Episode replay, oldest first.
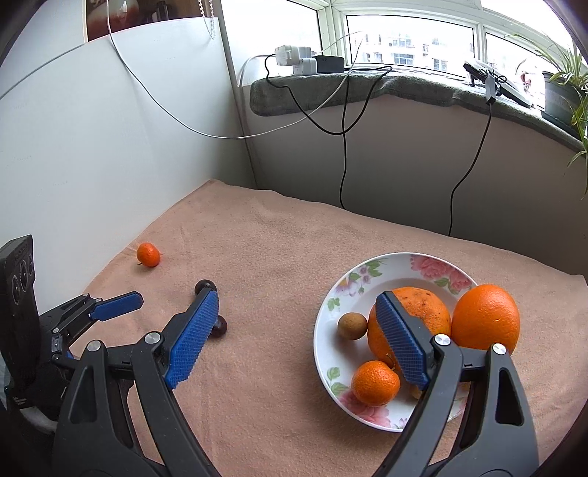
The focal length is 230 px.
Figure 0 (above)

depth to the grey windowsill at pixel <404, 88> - 28.5 centimeters.
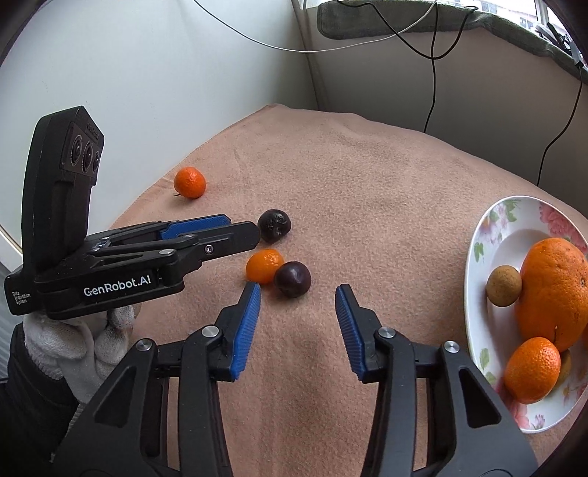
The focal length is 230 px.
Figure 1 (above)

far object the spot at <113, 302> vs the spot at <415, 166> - The spot at <415, 166>.
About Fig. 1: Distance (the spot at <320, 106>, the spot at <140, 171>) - 41.2 centimeters.
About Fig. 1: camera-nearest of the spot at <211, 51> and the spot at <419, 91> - The spot at <211, 51>.
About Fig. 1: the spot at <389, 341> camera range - 7.0 centimeters.
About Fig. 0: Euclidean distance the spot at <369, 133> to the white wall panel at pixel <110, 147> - 45.1 centimeters.
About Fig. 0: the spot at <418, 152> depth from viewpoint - 33.9 centimeters.
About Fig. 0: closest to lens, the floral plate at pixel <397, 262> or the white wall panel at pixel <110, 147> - The floral plate.
